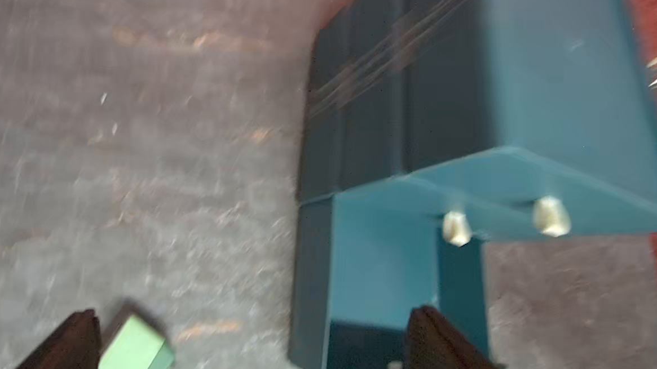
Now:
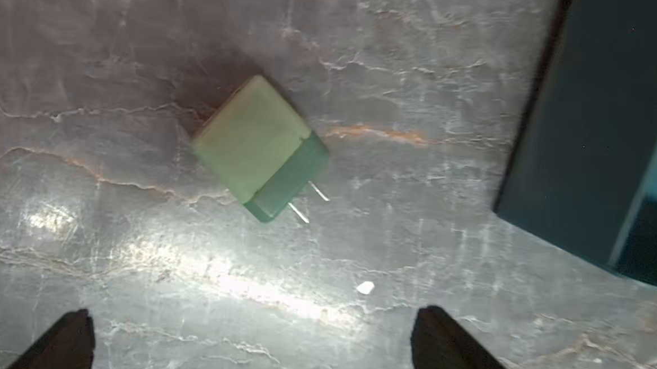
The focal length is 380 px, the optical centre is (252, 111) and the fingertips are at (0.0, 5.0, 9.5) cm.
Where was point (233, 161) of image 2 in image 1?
out of view
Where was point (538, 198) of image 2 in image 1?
[301, 346]
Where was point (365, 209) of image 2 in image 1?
out of view
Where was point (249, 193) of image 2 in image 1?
out of view
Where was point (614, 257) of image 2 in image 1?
out of view
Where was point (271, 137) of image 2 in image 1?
[141, 350]
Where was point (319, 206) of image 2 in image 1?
out of view
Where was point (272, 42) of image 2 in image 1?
[139, 288]
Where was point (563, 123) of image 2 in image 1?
[304, 298]
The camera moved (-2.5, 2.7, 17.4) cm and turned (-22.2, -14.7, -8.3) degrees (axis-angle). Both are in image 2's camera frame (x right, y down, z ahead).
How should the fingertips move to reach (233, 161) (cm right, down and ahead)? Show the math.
Same point in image 1: out of view, so can't triangulate
Depth ~ 15.2 cm
Right of the camera = (x - centre x) * depth / focal length = (233 - 252) * 15.2 / 380 = -0.8 cm
Down from the camera = (y - centre y) * depth / focal length = (161 - 111) * 15.2 / 380 = 2.0 cm
From the fingertips = (right, down, depth) - fingertips = (-0.8, 2.0, 15.2) - (0.0, 5.0, 9.5) = (-0.8, -3.0, 5.7) cm
Between the fingers? no
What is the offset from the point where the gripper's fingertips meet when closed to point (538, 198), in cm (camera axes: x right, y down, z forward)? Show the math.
Same point in image 1: (301, 346)
Lens distortion: small
Without the rotation = (301, 346) rotated by (22.2, 14.7, 8.3) degrees = (369, 192)
Parallax in x = 369 - 538 = -169 px
Pixels from centre = 369 - 252 = 117 px
Depth = (focal length * move right - pixels from centre * move ahead) / parallax = (380 * (-2.5) - 117 * 17.4) / (-169) = (-950 - 2035.8) / (-169) = -2985.8 / (-169) = 17.7 cm
Right of the camera ~ 13.4 cm
Down from the camera ~ 3.8 cm
From the fingertips = (right, down, depth) - fingertips = (13.4, 3.8, 17.7) - (0.0, 5.0, 9.5) = (13.4, -1.2, 8.2) cm
Between the fingers? no
